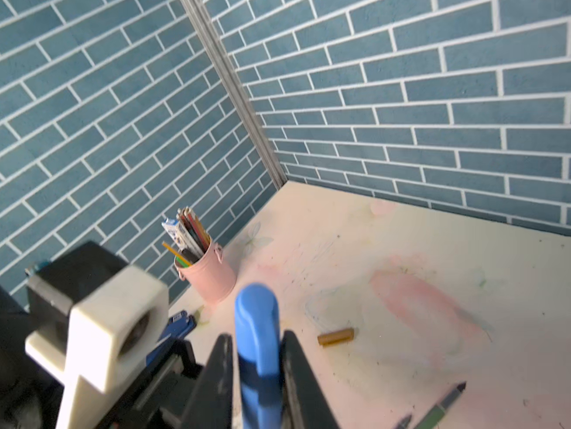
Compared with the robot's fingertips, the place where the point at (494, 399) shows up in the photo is lower.
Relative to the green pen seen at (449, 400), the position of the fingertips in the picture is higher.
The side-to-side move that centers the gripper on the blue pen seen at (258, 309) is 2 millimeters right.
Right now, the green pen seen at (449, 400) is 409 millimeters from the gripper tips.
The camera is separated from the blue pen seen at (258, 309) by 81 millimeters.
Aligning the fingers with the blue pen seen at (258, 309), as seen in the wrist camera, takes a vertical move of 21 millimeters up.
